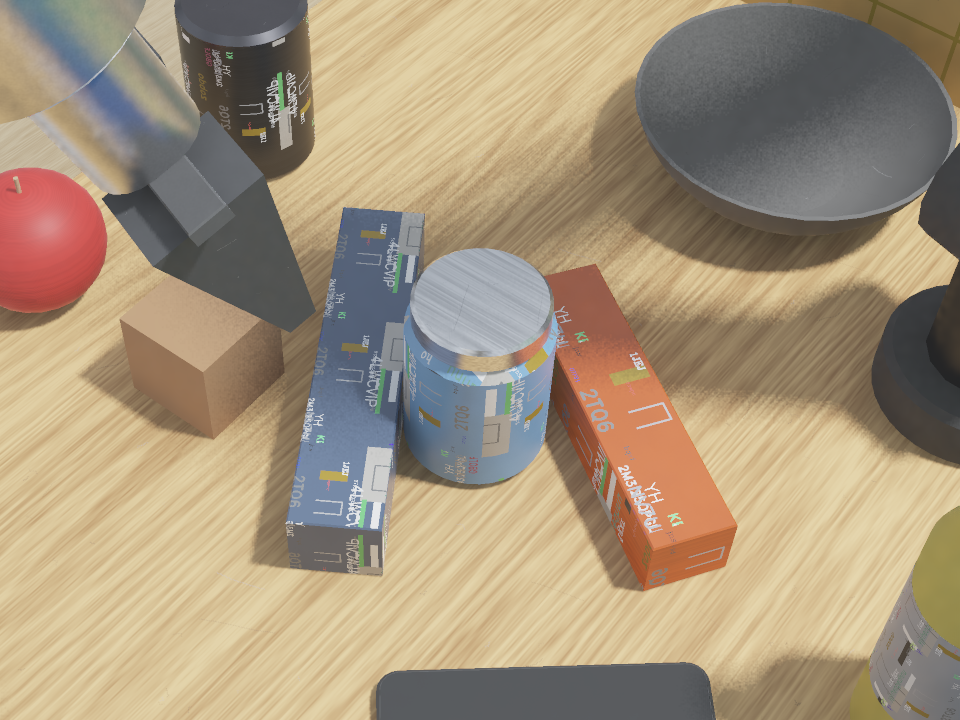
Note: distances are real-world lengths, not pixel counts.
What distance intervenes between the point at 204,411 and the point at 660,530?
240 mm

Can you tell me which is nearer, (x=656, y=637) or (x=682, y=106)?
(x=656, y=637)

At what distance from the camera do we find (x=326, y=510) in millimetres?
741

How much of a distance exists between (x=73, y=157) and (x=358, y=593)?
0.40 metres

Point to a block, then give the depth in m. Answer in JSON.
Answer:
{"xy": [200, 354], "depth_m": 0.779}

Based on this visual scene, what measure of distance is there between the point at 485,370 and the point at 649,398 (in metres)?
0.11

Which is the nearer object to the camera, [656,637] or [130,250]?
[656,637]

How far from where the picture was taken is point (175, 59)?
1.96 m

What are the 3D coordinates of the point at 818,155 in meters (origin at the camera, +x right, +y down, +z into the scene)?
(0.209, -0.126, 0.964)

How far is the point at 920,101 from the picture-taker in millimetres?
946

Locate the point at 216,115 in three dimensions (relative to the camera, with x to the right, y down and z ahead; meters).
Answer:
(-0.151, -0.140, 0.894)

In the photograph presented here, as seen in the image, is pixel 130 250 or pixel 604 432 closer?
pixel 604 432

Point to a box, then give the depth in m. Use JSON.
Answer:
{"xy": [356, 398], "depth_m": 0.784}

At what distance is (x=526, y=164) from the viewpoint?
95.4 cm

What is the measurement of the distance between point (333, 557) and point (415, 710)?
0.288 feet

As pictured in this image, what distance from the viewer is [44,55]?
35.7cm

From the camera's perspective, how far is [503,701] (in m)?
0.72

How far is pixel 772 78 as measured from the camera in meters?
0.99

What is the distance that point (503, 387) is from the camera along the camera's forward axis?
2.421ft
